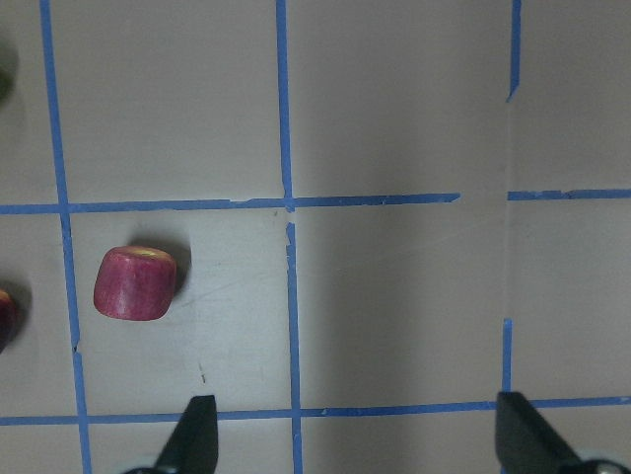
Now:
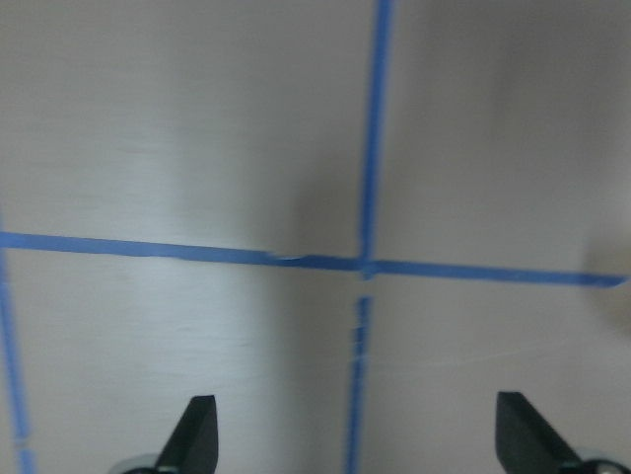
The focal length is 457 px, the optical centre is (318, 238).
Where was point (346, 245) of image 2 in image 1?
[274, 191]
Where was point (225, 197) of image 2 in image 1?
[197, 168]
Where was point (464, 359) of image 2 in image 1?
[363, 261]
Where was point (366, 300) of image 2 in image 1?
[292, 226]
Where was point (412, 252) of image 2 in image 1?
[316, 191]
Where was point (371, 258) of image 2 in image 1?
[291, 197]
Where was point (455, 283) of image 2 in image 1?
[346, 210]
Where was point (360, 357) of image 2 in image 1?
[291, 267]
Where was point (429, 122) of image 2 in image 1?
[312, 111]
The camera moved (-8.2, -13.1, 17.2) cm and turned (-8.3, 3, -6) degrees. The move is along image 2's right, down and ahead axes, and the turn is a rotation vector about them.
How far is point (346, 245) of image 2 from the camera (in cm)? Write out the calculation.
In image 1: (274, 191)
Lens distortion: small
Corrected for the turn = (274, 191) rotated by (8.3, -3, 6) degrees = (257, 116)
Disparity in y = 116 - 245 = -129 px
Pixels from centre = 116 - 238 = -122 px
Depth = (focal length · move down - pixels from centre · move ahead) / disparity = (457 · (-13.1) - (-122) · 17.2) / (-129) = (-5986.7 - (-2098.4)) / (-129) = -3888.3 / (-129) = 30.1 cm
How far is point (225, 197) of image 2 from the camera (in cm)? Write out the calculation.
In image 1: (197, 168)
Lens distortion: small
Corrected for the turn = (197, 168) rotated by (8.3, -3, 6) degrees = (178, 82)
Disparity in y = 82 - 197 = -115 px
Pixels from centre = 82 - 238 = -156 px
Depth = (focal length · move down - pixels from centre · move ahead) / disparity = (457 · (-13.1) - (-156) · 17.2) / (-115) = (-5986.7 - (-2683.2)) / (-115) = -3303.5 / (-115) = 28.7 cm
